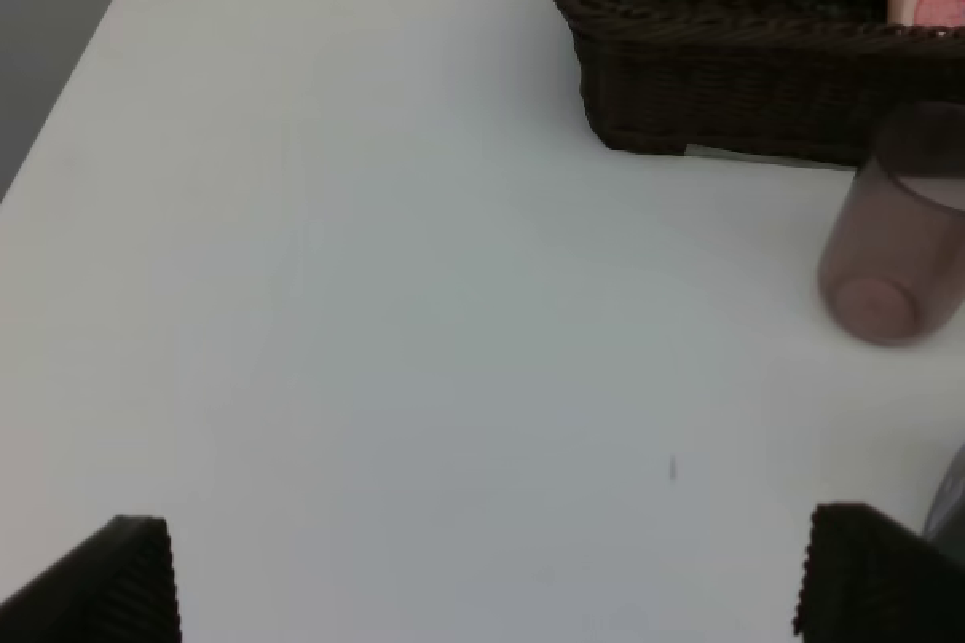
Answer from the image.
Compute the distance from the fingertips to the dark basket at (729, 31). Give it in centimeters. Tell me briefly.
Something like 37.9 cm.
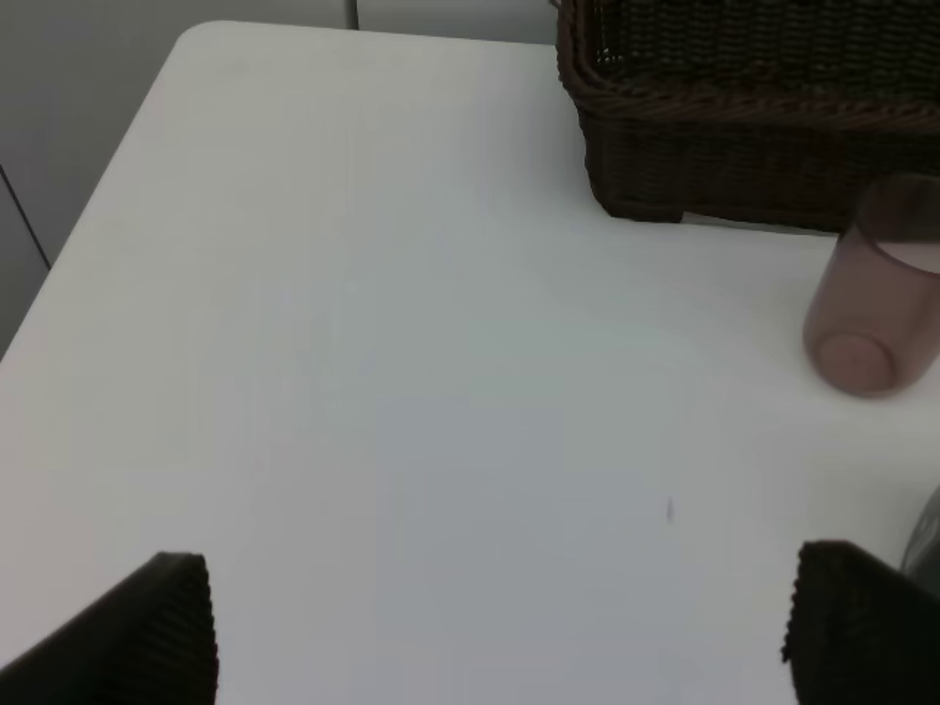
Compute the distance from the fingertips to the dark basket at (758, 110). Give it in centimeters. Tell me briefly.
Something like 38.3 cm.
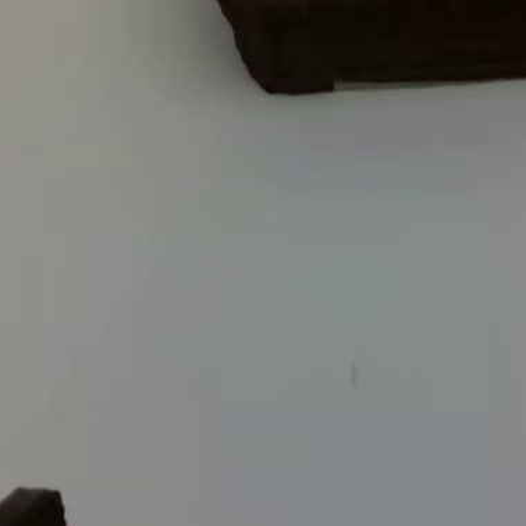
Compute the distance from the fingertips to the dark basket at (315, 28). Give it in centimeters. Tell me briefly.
Something like 40.7 cm.
